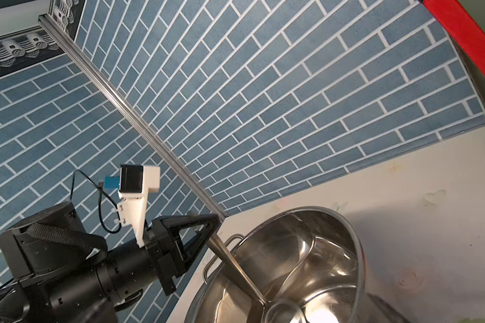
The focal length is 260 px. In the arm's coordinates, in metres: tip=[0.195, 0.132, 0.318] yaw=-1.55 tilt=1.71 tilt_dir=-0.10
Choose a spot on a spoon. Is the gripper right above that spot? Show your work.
Spoon: at (237, 272)
Where the gripper would land: below the image
Error right in the image ≈ -0.122 m
Error up in the image ≈ 0.276 m
Image right, in the arm's axes = (cos(yaw), sin(yaw)) = (cos(-1.55), sin(-1.55)) = (0.021, -1.000)
Image up, in the arm's axes = (-sin(yaw), cos(yaw)) = (1.000, 0.021)
Move = error right * image right + error up * image up = -0.122 * (0.021, -1.000) + 0.276 * (1.000, 0.021) = (0.273, 0.128) m
Goal = tip + move = (0.195, 0.132) + (0.273, 0.128) = (0.468, 0.260) m
Length of the move = sqrt(0.273^2 + 0.128^2) = 0.302 m
Lined up (within 0.02 m)? 0.302 >= 0.02, so no
